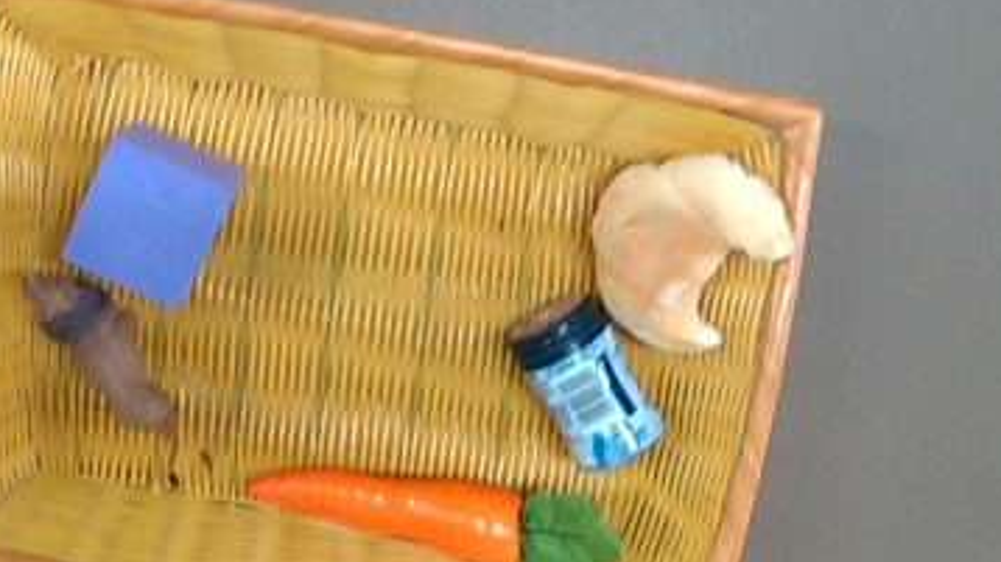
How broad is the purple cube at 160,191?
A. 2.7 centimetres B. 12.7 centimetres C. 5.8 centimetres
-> C.
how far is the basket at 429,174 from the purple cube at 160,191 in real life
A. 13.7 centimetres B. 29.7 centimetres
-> A.
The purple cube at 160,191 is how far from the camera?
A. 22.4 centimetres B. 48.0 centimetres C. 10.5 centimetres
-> B.
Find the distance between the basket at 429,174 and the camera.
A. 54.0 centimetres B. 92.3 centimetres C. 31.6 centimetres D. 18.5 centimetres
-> A.
